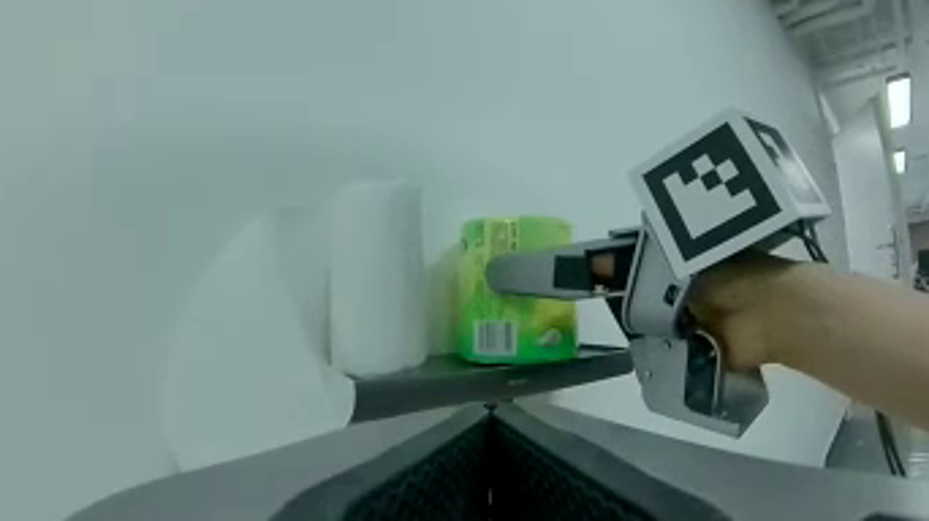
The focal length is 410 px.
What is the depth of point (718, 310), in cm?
21.3
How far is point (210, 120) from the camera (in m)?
0.245
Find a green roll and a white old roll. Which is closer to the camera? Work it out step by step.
Green roll: pixel (498, 329), depth ≈ 26.8 cm
White old roll: pixel (378, 294), depth ≈ 22.4 cm
Comparison: 22.4 < 26.8
Closer: white old roll
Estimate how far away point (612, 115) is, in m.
0.547
